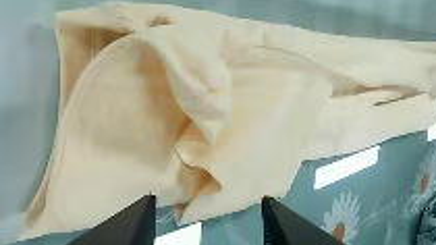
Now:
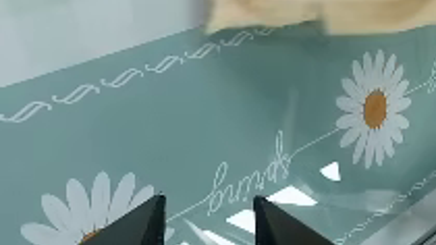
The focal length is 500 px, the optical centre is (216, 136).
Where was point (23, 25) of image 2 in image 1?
[155, 153]
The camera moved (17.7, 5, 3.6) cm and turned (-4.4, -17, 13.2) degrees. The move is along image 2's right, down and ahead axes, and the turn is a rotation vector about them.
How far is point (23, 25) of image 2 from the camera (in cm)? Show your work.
Match in image 1: (155, 153)
Lens distortion: small
With the camera's turn undone = (155, 153) rotated by (4.4, 17, -13.2) degrees = (304, 111)
Shift in x = 304 - 23 = 281 px
Pixels from centre = 304 - 216 = 88 px
Depth = (focal length · move right - pixels from centre · move ahead) / shift = (500 · 17.7 - 88 · 3.6) / 281 = (8850 - 316.8) / 281 = 8533.2 / 281 = 30.4 cm
